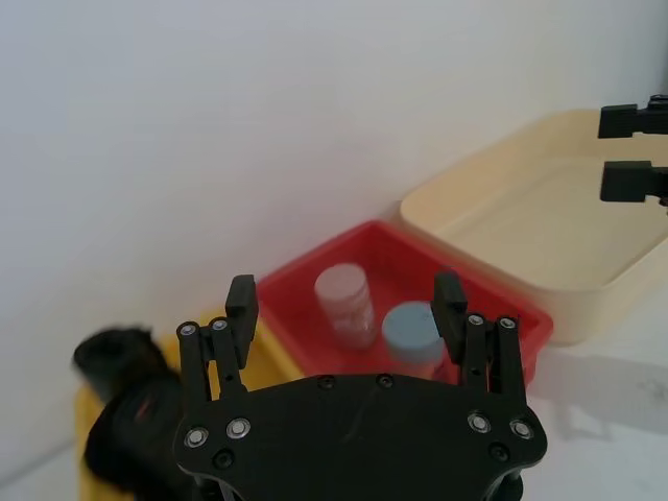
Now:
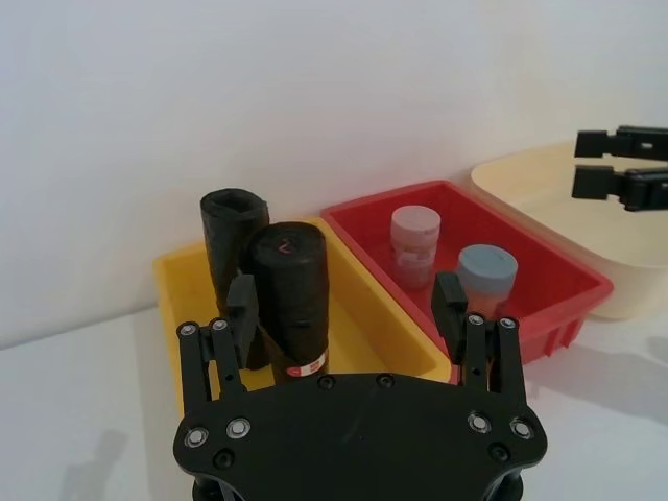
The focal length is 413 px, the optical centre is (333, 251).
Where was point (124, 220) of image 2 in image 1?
[19, 371]
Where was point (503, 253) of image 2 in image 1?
[429, 310]
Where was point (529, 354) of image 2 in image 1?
hidden
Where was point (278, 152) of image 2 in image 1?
[173, 254]
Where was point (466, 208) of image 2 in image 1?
[399, 248]
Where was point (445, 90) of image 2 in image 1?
[344, 135]
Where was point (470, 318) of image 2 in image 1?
on the gripper
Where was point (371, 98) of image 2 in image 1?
[262, 169]
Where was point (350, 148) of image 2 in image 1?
[255, 224]
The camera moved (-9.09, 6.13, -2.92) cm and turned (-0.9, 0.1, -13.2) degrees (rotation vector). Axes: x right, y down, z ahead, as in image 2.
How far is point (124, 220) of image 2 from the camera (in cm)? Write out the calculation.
Same point in image 1: (19, 371)
Lens distortion: small
Corrected for the turn = (19, 371) rotated by (0.9, -0.1, 13.2) degrees = (0, 290)
Shift in x = 0 - 124 = -124 px
Pixels from centre = 0 - 333 = -333 px
Depth = (focal length * move right - pixels from centre * move ahead) / shift = (413 * (-9.09) - (-333) * (-2.92)) / (-124) = (-3754.17 - 972.36) / (-124) = -4726.53 / (-124) = 38.1 cm
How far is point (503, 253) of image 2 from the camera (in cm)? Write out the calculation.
Same point in image 1: (429, 310)
Lens distortion: small
Corrected for the turn = (429, 310) rotated by (0.9, -0.1, 13.2) degrees = (413, 324)
Shift in x = 413 - 503 = -90 px
Pixels from centre = 413 - 333 = 80 px
Depth = (focal length * move right - pixels from centre * move ahead) / shift = (413 * (-9.09) - 80 * (-2.92)) / (-90) = (-3754.17 - (-233.6)) / (-90) = -3520.57 / (-90) = 39.1 cm
